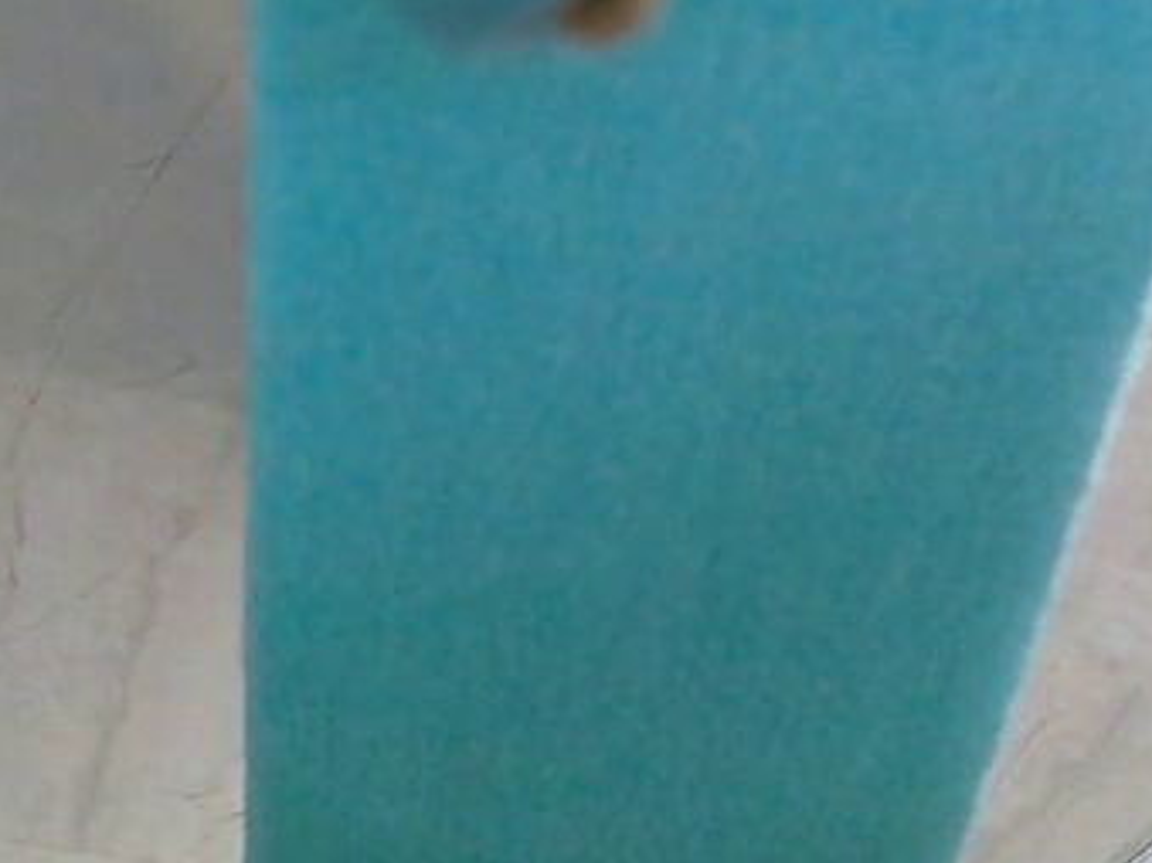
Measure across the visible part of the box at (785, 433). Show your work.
Real size: about 3.1 cm
Edges: (248, 428), (1101, 437)
Size in the image = sqrt((1101 - 248)^2 + (437 - 428)^2) = 853 px
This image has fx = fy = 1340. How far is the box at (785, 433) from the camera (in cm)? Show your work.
Distance from the camera = focal length * real size / size in the image = 1340 * 3.1 / 853 = 4.9 cm
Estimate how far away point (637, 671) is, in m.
0.053
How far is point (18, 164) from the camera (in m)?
0.249
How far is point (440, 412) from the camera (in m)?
0.049
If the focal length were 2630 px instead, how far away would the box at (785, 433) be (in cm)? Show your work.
Distance from the camera = focal length * real size / size in the image = 2630 * 3.1 / 853 = 9.6 cm
